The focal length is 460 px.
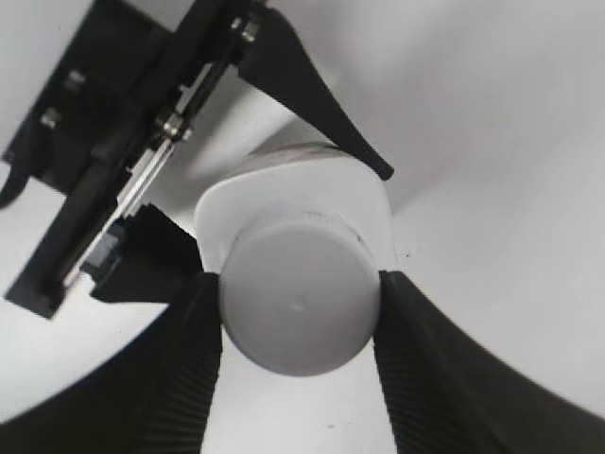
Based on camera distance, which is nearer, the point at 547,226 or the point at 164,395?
the point at 164,395

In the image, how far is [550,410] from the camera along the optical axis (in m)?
0.06

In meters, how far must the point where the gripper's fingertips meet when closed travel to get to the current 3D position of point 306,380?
0.14

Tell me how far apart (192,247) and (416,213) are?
10.7 cm

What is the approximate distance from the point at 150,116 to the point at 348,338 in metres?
0.08

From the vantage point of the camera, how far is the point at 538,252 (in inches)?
8.84

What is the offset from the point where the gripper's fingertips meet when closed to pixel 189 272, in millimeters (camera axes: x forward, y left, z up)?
(47, 41, 3)

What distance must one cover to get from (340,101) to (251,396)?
0.16m

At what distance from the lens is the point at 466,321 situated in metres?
0.23

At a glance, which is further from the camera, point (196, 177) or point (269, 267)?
point (196, 177)

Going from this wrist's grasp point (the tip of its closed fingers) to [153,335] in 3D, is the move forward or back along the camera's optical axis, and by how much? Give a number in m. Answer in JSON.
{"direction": "back", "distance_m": 0.034}

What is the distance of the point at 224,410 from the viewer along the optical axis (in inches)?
9.93

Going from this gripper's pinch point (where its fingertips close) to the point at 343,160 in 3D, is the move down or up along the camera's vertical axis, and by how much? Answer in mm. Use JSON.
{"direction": "up", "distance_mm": 39}

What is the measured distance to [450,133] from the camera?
216 millimetres

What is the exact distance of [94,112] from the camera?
121mm

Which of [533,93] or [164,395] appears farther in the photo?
[533,93]

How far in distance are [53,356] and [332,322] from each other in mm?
209

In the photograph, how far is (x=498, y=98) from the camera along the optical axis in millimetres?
212

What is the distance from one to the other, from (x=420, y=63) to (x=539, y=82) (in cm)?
5.3

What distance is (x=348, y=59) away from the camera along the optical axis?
0.21 metres

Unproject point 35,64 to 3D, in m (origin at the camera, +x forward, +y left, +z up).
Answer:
(0.226, 0.130, 0.070)

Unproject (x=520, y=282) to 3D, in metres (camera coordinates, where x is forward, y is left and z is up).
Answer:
(0.228, -0.105, -0.035)

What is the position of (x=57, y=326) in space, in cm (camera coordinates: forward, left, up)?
(24.9, 13.2, -6.2)

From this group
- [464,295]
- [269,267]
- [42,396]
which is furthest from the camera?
[42,396]

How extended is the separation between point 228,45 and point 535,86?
0.465ft

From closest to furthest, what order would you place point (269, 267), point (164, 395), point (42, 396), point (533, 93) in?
1. point (164, 395)
2. point (269, 267)
3. point (533, 93)
4. point (42, 396)

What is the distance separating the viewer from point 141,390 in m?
0.07
